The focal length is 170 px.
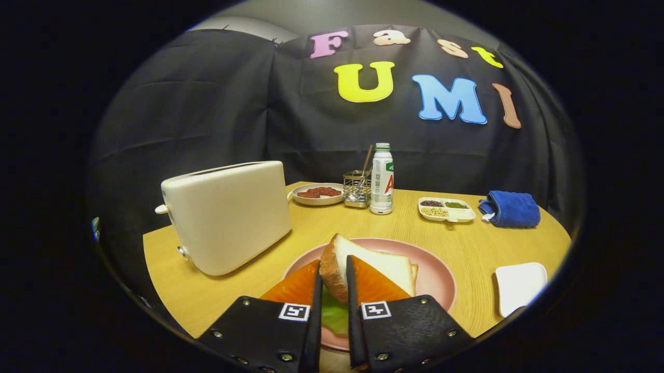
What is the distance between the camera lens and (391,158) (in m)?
0.41

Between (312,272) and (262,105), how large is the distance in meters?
1.08

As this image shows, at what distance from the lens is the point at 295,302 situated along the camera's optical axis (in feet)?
0.24

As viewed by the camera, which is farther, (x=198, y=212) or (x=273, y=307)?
(x=198, y=212)

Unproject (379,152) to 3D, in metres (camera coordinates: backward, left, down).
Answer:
(-0.409, -0.108, -0.118)

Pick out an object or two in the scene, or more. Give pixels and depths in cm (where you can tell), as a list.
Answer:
- pink plate [441,274]: 17.7 cm
- table [467,243]: 25.7 cm
- bread slice [387,267]
- greens [335,313]

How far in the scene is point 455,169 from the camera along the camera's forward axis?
24.37 inches

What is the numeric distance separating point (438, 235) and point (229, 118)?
1018 millimetres

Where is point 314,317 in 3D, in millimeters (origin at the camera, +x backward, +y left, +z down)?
(-62, 12, 72)

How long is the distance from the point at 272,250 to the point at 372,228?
0.22 metres

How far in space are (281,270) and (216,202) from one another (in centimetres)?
15.6

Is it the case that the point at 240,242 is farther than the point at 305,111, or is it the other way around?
the point at 305,111

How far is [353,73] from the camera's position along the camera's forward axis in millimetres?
648

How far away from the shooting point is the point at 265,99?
2.710 feet

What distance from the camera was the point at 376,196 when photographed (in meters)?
0.44

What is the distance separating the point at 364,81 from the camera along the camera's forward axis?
25.36 inches

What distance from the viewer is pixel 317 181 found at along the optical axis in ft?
2.90

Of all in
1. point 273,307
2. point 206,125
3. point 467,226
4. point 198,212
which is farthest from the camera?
point 206,125
